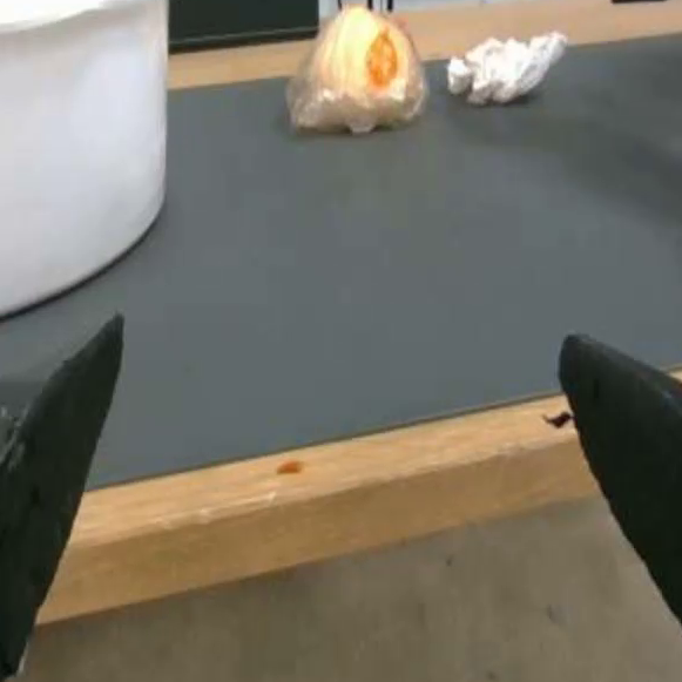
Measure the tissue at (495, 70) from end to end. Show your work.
Physical span ≈ 7.5 cm
Opposite edges: (448, 76), (552, 65)
Span in the image = √((552 - 448)² + (76 - 65)²) = 105 px
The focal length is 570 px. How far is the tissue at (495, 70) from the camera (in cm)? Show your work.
Depth = focal length · physical span / span in the image = 570 · 7.5 / 105 = 40.7 cm
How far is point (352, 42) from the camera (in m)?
0.39
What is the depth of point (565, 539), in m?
1.14
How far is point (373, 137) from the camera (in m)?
0.39
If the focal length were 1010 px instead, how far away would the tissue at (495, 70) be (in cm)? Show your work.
Depth = focal length · physical span / span in the image = 1010 · 7.5 / 105 = 72.1 cm
